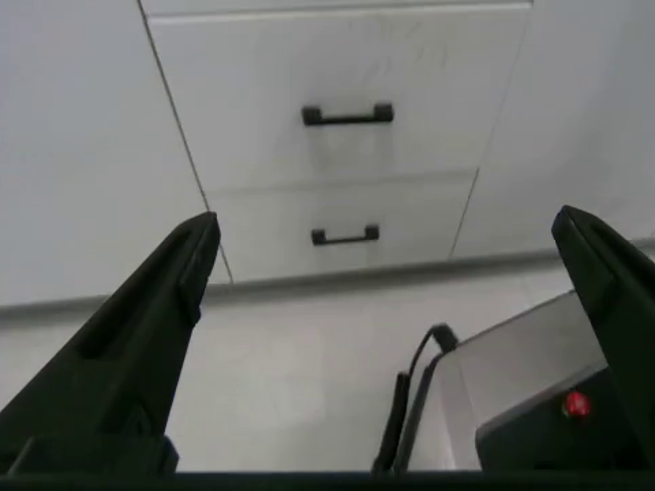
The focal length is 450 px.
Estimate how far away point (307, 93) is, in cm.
47.8
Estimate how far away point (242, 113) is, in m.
0.484
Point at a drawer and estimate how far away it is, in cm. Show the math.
Location: (420, 59)
Edges: (176, 105), (503, 89)
Apparent size = √((503 - 176)² + (105 - 89)²) = 327 px
True size ≈ 36.2 cm
Depth = focal length · true size / apparent size = 450 · 36.2 / 327 = 49.8 cm
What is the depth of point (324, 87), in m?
0.477
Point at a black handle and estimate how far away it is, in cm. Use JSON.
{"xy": [381, 116], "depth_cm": 50.2}
